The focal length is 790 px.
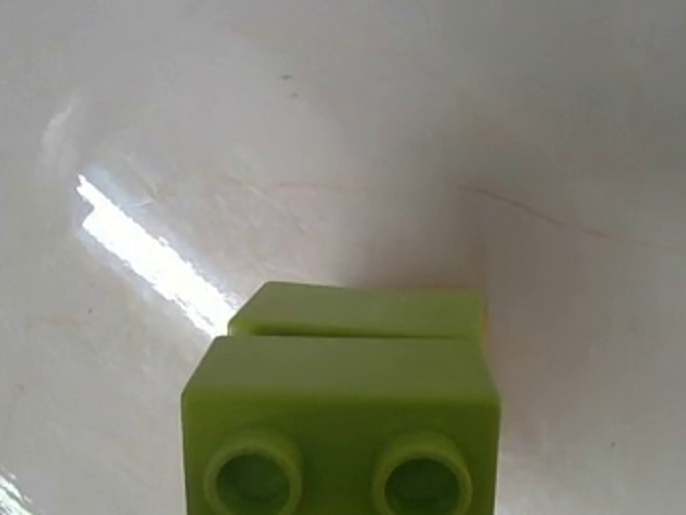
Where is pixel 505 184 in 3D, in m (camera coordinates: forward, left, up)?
(0.145, -0.029, 0.013)

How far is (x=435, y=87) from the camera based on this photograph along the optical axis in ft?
0.468

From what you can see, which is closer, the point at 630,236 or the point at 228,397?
the point at 228,397

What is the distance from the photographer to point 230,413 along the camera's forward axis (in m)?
0.078

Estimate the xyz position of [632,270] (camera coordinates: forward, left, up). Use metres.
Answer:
(0.144, -0.052, -0.002)

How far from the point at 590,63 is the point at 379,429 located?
0.282 feet

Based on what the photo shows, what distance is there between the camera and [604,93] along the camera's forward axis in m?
0.137

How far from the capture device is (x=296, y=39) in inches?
5.72

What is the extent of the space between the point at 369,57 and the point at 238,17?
25 millimetres

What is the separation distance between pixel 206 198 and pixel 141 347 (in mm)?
37

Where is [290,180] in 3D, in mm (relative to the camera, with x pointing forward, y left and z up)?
(153, 10, 15)

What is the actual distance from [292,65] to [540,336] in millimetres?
69

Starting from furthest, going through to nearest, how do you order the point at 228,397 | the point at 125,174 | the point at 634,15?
the point at 125,174, the point at 634,15, the point at 228,397

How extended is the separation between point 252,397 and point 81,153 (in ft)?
0.326

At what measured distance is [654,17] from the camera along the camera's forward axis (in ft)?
0.436

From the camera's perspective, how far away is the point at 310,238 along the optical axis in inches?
6.10

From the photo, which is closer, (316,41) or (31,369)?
(316,41)

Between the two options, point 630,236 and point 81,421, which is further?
point 81,421

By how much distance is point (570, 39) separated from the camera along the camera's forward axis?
0.136m

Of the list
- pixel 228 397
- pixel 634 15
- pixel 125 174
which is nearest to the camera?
pixel 228 397

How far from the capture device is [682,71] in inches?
5.28

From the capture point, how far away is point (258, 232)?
0.157 metres

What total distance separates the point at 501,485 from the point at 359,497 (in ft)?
0.297
